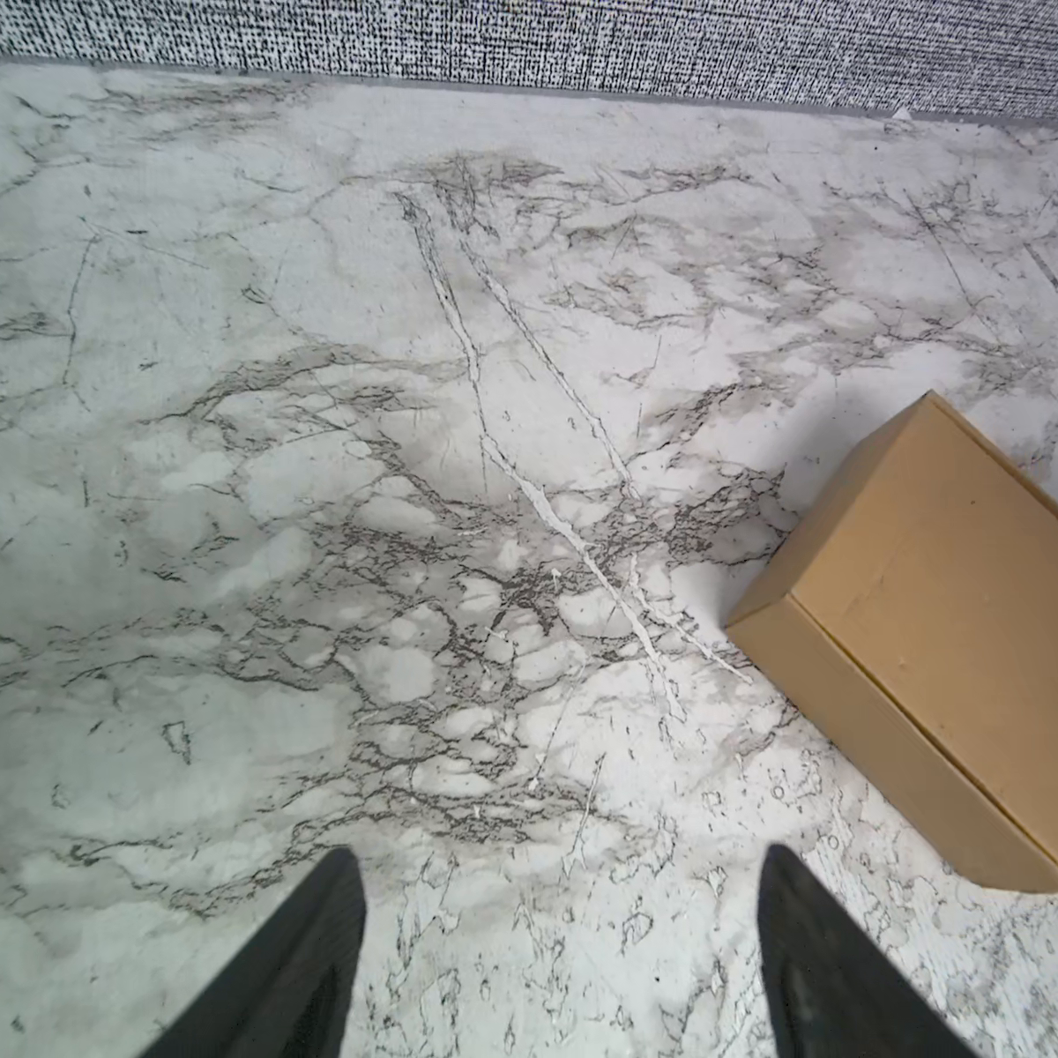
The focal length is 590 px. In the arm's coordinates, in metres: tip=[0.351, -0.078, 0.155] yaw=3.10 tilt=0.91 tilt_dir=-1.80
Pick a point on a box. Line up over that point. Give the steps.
Box: at (968, 622)
Spot straight below the gripper: (460, 843)
Error right in the image ≈ 0.198 m
Error up in the image ≈ 0.076 m
Image right, in the arm's axes = (cos(yaw), sin(yaw)) = (cos(3.10), sin(3.10)) = (-0.999, 0.042)
Image up, in the arm's axes = (-sin(yaw), cos(yaw)) = (-0.042, -0.999)
Move = error right × image right + error up × image up = 0.198 × (-0.999, 0.042) + 0.076 × (-0.042, -0.999) = (-0.201, -0.068) m
Goal = tip + move = (0.351, -0.078) + (-0.201, -0.068) = (0.150, -0.146) m
Length of the move = √((-0.201)² + (-0.068)²) = 0.212 m
Lined up already (within 0.02 m)? 0.212 ≥ 0.02, so no
